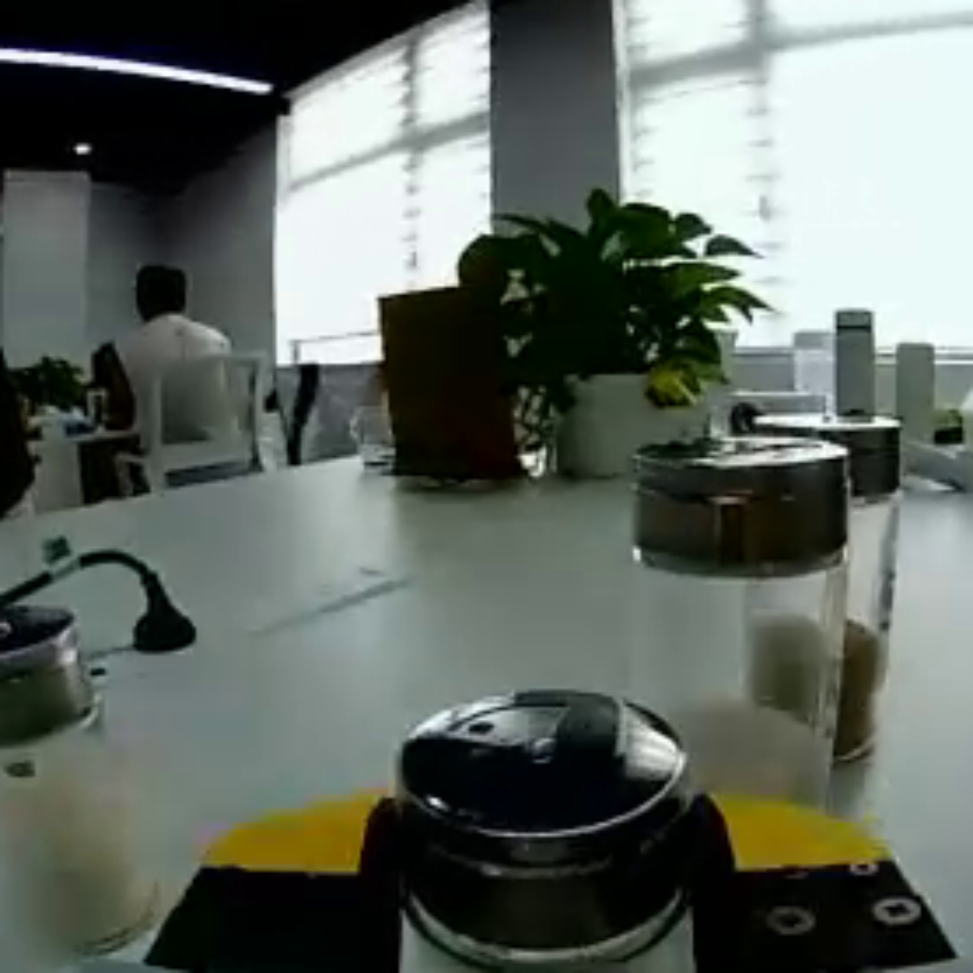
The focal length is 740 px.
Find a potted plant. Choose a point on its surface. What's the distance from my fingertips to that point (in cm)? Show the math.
Where the fingertips would meet: at (536, 760), depth ≈ 12.4 cm
Potted plant: at (610, 302), depth ≈ 88.3 cm
Ahead = object depth − fingertip depth = 88.3 − 12.4 = 75.9 cm
Right of the fingertips ≈ 7.6 cm
Down from the fingertips ≈ -26.4 cm
Distance = √(ahead² + right² + down²) = √(75.9² + 7.6² + (-26.4)²) = 80.7 cm
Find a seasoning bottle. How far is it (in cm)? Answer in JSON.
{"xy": [743, 519], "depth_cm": 15.3}
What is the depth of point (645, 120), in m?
2.610
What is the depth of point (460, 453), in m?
0.967
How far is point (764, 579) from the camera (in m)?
0.154
